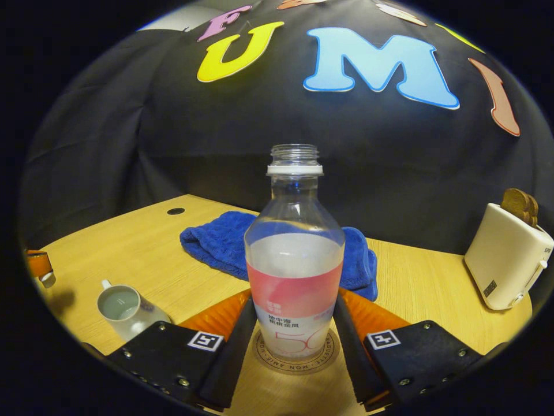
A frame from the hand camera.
The camera depth at pixel (246, 296) is 12.3 cm.
Between pixel (223, 288) and pixel (337, 298), the nearer to the camera turns out to be pixel (337, 298).
Depth comparison of pixel (163, 158) and pixel (450, 200): the farther is pixel (163, 158).
Measured in 3D, the distance from pixel (386, 113) to pixel (337, 298) is 39.3 cm.
Going straight from pixel (223, 288) to pixel (362, 194) covers 34.9 cm.
The camera's distance to pixel (362, 194) comes out to 38.0 cm.
